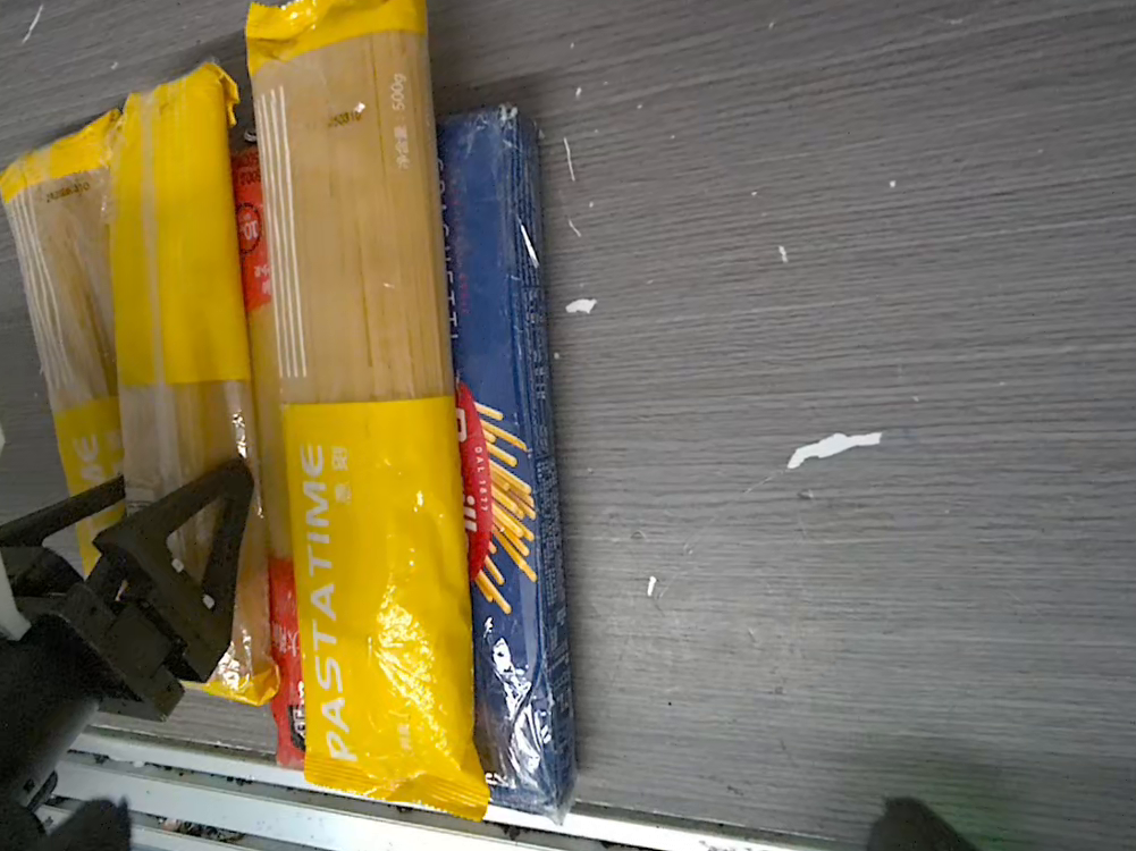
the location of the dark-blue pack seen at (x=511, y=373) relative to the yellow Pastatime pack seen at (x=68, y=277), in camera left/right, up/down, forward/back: 22.9 centimetres to the right, 4.9 centimetres down and 8.6 centimetres back
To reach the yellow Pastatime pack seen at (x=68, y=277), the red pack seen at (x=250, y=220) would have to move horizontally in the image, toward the left.
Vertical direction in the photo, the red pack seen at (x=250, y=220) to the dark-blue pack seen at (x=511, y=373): down.
